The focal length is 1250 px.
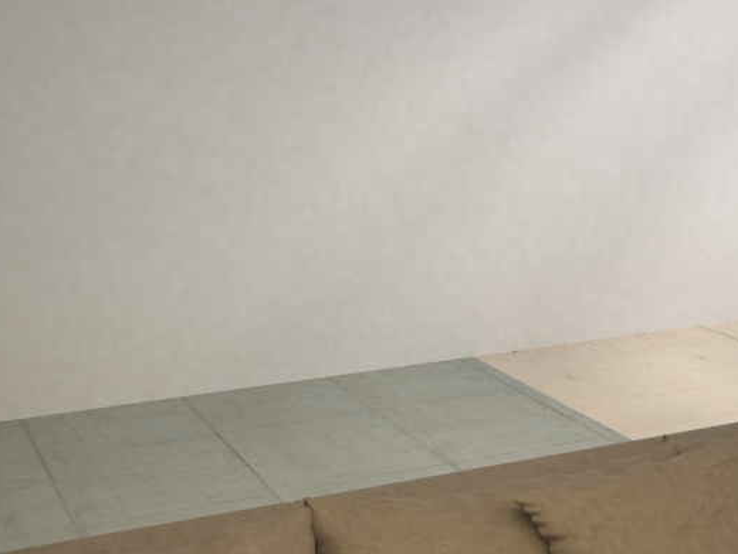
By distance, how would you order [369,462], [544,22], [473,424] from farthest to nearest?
[544,22] → [473,424] → [369,462]

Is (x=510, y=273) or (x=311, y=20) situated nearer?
(x=311, y=20)

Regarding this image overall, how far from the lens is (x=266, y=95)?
4665 mm

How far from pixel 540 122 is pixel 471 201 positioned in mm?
440

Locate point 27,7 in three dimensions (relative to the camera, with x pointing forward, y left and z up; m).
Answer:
(4.26, 1.18, 0.93)

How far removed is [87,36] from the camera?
4.36m

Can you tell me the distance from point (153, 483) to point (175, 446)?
324 mm

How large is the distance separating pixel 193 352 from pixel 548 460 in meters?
2.64

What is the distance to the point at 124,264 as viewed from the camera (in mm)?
4574

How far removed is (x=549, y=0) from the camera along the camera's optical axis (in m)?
5.07

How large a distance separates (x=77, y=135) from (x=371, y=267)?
1.27 meters

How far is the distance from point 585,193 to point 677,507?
3401mm

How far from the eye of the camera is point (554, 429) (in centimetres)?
435

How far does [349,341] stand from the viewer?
5001 mm

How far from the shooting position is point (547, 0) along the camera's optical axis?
5.07m

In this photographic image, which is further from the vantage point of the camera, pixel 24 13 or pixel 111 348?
pixel 111 348

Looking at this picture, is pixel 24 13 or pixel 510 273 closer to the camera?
pixel 24 13

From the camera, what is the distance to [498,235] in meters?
5.18

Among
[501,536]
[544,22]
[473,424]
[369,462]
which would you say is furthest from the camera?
[544,22]

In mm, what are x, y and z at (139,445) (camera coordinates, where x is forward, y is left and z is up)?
(4251, 765, -558)

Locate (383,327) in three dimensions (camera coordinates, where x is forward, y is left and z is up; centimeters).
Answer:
(505, -6, -20)

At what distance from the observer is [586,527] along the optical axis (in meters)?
1.97

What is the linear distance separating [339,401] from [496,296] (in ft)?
3.01
